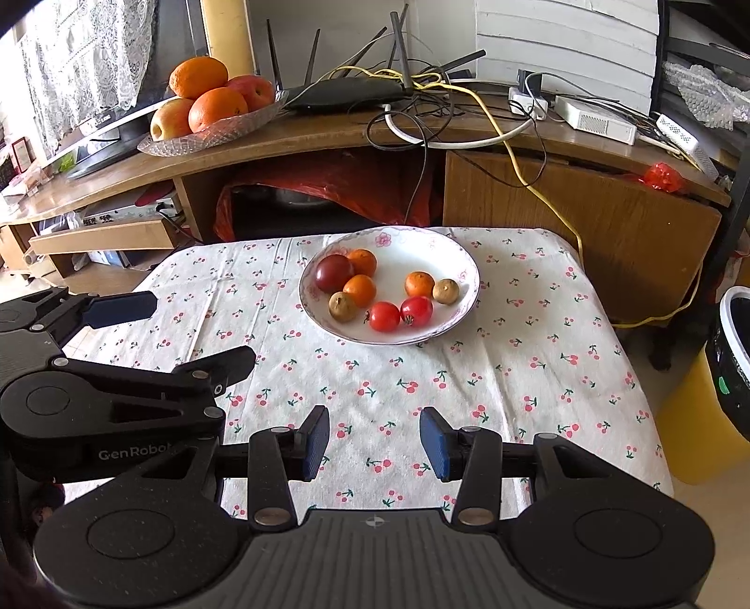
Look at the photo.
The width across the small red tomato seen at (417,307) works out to 3.0 cm.
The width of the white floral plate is 18.1 cm.
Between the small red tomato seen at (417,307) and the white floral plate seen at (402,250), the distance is 11.5 cm.
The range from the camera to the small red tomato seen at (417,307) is 31.7 cm.
